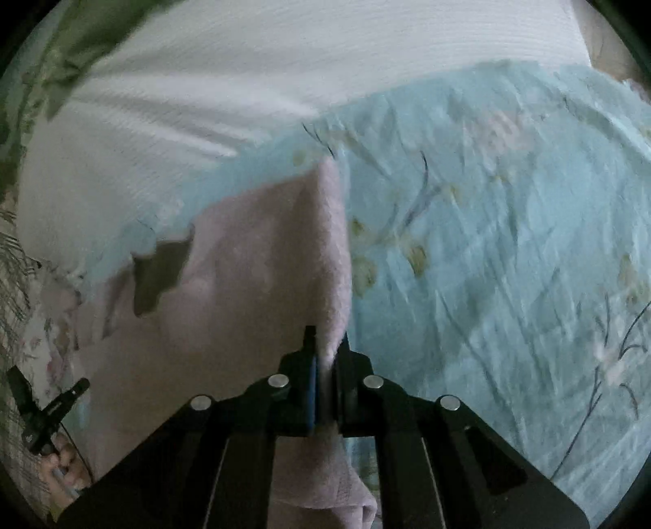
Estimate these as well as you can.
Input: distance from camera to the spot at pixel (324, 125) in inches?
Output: 10.0
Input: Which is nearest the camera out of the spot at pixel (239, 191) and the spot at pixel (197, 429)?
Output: spot at pixel (197, 429)
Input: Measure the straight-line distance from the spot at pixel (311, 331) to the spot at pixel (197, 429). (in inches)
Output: 2.6
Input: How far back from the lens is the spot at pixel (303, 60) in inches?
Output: 9.1
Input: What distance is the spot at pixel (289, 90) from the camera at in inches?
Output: 10.1
